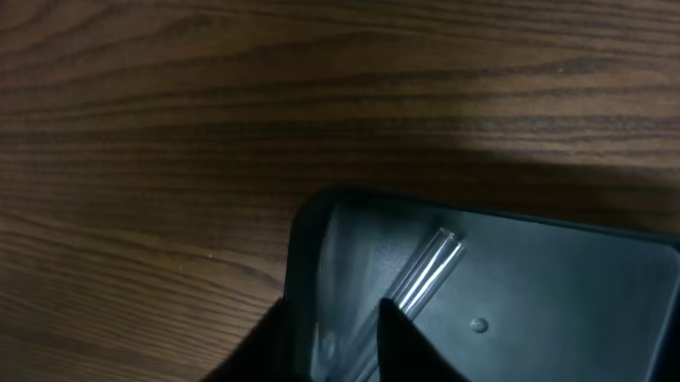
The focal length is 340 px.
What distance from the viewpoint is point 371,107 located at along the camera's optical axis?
0.548 feet

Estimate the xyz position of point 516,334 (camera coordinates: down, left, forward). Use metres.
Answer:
(0.070, -0.090, 0.168)

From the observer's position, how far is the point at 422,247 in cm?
16.8

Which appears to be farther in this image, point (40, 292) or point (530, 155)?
point (40, 292)

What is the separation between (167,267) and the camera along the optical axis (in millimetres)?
195

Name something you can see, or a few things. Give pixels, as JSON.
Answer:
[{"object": "clear test tube", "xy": [430, 270]}]

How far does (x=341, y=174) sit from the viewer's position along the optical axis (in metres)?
0.173

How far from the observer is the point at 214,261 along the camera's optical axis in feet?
0.625

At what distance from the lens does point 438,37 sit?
0.524 ft

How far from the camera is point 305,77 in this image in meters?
0.170

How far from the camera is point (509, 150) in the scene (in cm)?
16.1

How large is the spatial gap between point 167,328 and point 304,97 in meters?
0.155

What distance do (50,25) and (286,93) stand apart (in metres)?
0.140

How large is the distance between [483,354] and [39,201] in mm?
263

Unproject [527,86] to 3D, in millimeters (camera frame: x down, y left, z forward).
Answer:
(-49, -89, 157)

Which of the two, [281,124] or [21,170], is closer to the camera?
[281,124]

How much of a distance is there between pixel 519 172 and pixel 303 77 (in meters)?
0.113
